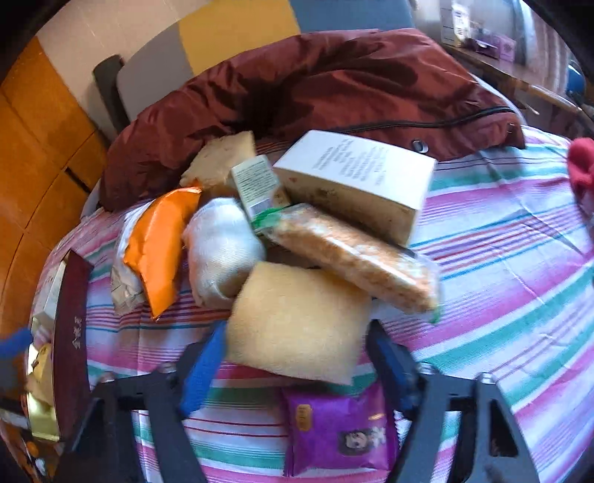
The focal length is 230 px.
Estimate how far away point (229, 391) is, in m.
0.127
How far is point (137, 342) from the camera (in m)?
0.159
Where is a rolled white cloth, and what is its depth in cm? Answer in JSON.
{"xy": [222, 245], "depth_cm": 13.3}
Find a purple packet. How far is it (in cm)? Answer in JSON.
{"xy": [334, 431], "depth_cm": 8.2}
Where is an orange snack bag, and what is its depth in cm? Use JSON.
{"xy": [163, 245], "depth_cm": 15.0}
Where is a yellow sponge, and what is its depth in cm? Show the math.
Location: (297, 323)
Opposite edges: (232, 305), (365, 337)
Apparent span = sqrt((365 - 232)^2 + (337 - 305)^2) = 137 px
Physical span ≈ 6.7 cm
Depth = focal length * physical span / apparent span = 230 * 6.7 / 137 = 11.2 cm
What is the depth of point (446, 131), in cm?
16.1
